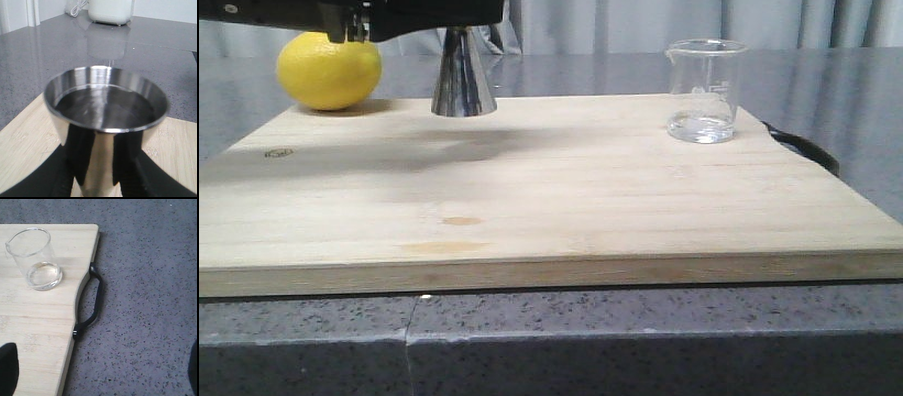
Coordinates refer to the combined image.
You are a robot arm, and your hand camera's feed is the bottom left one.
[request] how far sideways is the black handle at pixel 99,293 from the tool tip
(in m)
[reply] 0.007 metres to the left
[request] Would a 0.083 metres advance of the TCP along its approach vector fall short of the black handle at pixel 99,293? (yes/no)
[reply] yes
